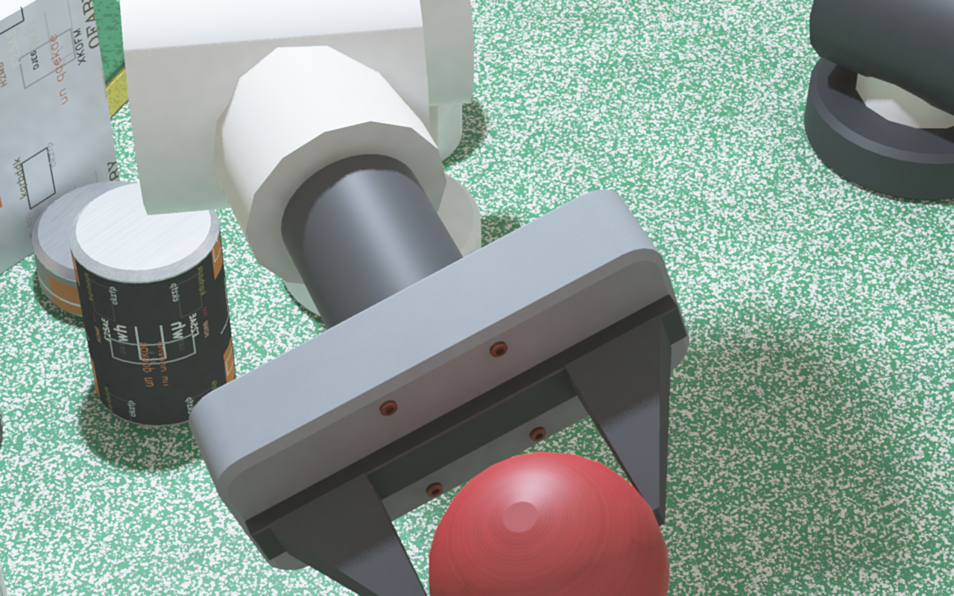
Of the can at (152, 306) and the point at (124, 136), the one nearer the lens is the can at (152, 306).
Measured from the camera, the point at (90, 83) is 110.4 cm away.
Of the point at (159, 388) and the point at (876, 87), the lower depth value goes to the point at (159, 388).
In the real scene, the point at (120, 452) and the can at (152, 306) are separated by 9.4 cm, point to point.
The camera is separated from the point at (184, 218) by 98.6 cm.
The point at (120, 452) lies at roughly 102.1 cm from the camera.
